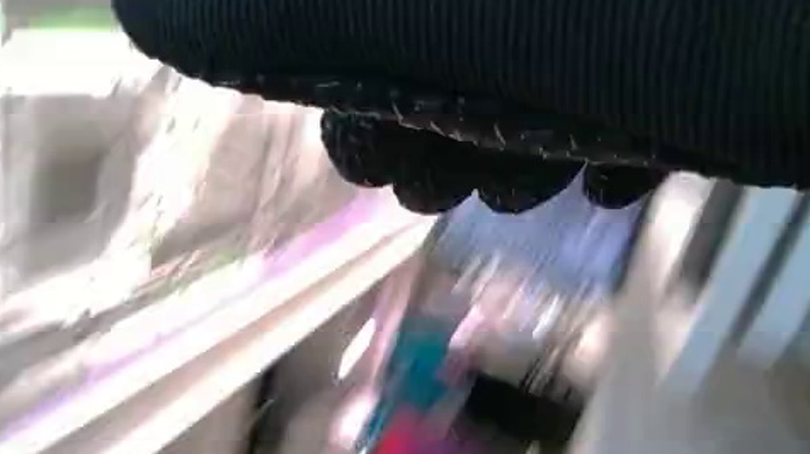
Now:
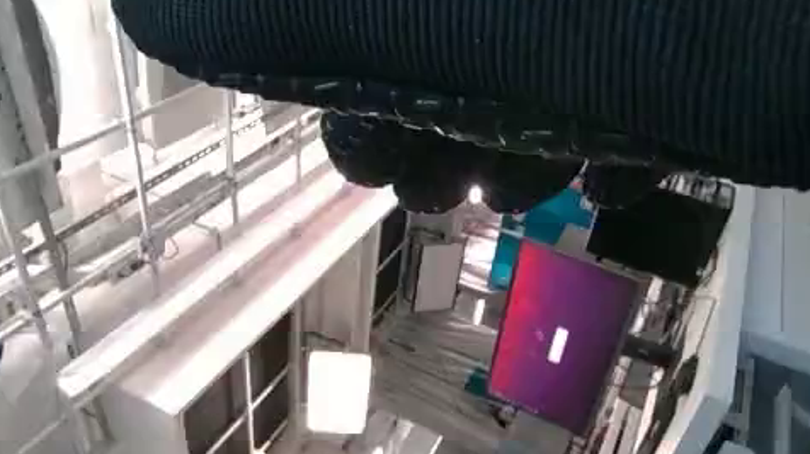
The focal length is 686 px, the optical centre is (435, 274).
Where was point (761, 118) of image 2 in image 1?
on the gripper
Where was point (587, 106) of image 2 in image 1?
on the gripper
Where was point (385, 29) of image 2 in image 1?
on the gripper
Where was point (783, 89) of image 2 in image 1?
on the gripper
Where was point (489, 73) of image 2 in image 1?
on the gripper
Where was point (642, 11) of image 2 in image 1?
on the gripper
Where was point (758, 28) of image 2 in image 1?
on the gripper
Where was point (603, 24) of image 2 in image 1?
on the gripper
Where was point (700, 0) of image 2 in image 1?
on the gripper
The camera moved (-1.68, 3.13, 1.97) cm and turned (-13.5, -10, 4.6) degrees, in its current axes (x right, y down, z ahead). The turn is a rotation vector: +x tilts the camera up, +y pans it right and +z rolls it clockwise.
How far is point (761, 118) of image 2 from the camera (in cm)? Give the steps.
Same point in image 1: it moves with the camera, so can't triangulate
Depth: about 5.7 cm
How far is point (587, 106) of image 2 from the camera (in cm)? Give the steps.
Same point in image 1: it moves with the camera, so can't triangulate
Depth: about 6.4 cm
